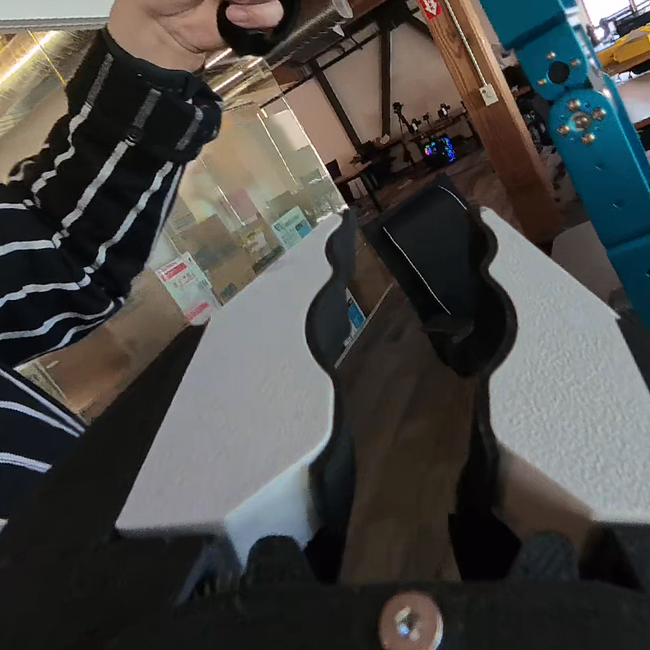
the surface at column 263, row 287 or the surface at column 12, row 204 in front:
the surface at column 263, row 287
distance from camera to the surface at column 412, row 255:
1.9 m
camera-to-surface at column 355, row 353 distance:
3.7 m
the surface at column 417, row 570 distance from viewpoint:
1.8 m
